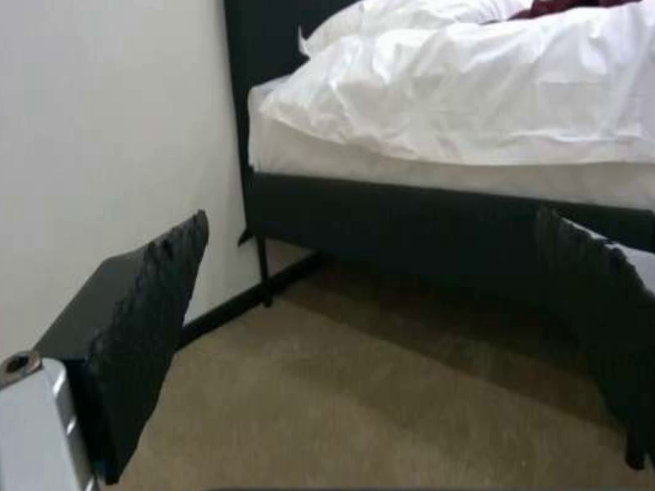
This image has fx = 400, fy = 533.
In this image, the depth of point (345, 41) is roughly 40 inches.
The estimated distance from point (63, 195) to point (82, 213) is 2 inches.
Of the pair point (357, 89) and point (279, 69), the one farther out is point (279, 69).
